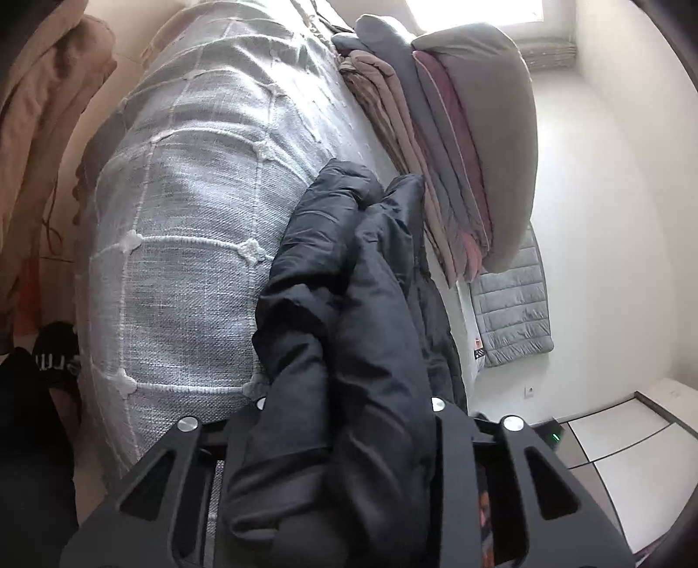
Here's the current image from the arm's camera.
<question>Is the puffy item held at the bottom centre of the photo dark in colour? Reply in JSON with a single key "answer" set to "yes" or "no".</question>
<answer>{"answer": "yes"}</answer>
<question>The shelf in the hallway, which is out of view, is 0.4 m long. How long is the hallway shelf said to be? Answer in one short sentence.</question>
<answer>The hallway shelf is 0.4 m long.</answer>
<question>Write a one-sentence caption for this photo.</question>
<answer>A gripper holds a black puffy fabric item over a grey cover with a raised grid pattern.</answer>
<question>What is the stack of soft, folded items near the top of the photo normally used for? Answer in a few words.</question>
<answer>Keeping warm or comfortable in bed</answer>
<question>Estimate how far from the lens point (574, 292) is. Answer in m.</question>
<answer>approx. 1.59 m</answer>
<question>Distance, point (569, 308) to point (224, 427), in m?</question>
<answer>approx. 2.38 m</answer>
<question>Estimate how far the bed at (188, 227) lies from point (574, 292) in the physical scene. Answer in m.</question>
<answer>approx. 2.41 m</answer>
